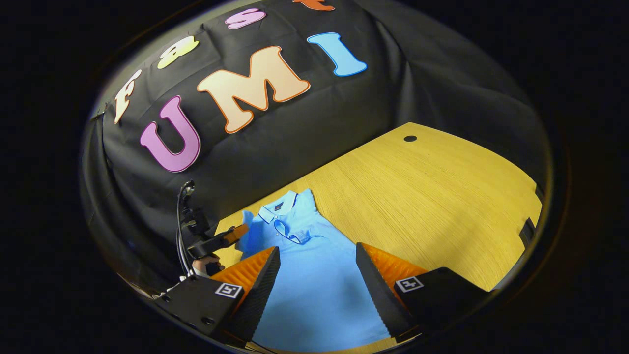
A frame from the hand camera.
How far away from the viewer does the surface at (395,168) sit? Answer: 17.9in.
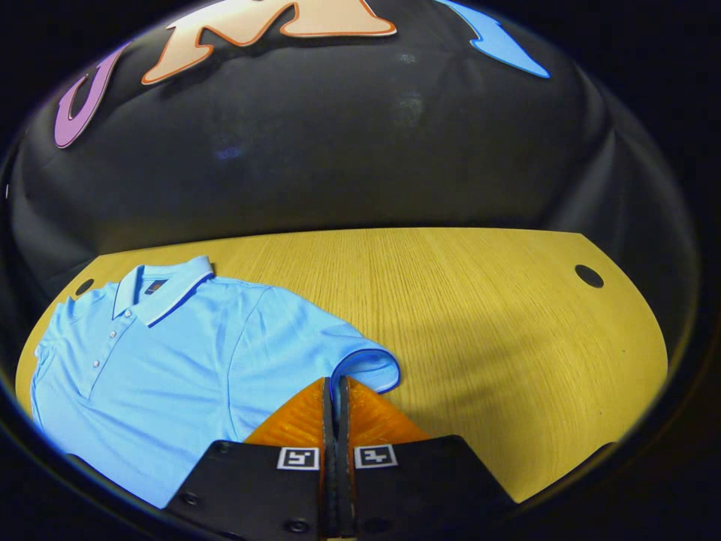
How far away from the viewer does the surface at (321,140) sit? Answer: 10.3in.
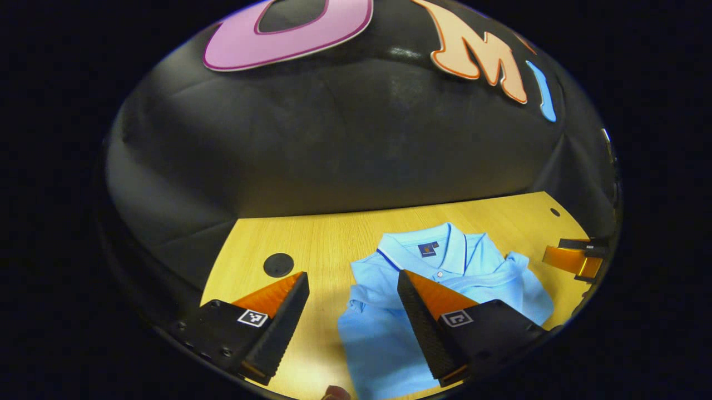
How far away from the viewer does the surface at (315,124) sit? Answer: 9.0in.
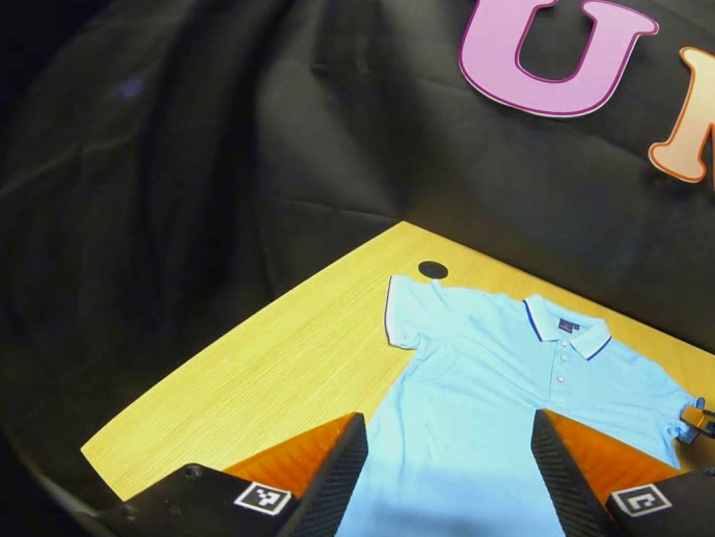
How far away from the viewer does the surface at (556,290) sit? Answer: 20.8in.
